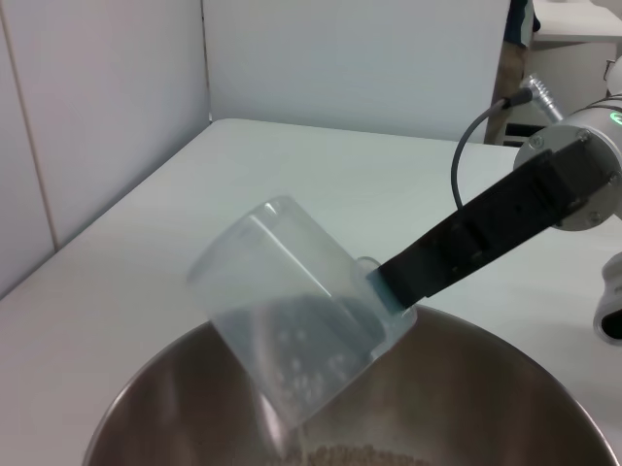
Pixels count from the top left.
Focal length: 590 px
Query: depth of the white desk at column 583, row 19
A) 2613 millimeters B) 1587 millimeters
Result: B
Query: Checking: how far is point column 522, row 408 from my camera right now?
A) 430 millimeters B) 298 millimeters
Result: B
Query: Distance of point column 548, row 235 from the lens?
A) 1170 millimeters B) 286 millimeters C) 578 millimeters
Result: C
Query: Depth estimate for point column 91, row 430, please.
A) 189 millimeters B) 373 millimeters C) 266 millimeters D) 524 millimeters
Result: B
